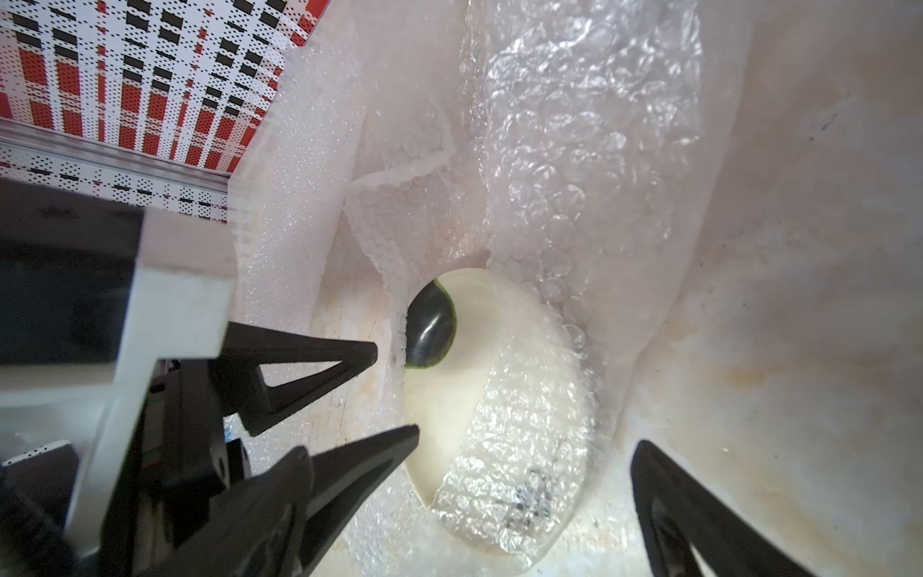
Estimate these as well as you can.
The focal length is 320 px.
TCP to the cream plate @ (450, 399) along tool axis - 10.4 centimetres.
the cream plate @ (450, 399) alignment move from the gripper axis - 1.1 centimetres to the left and 7.9 centimetres down.
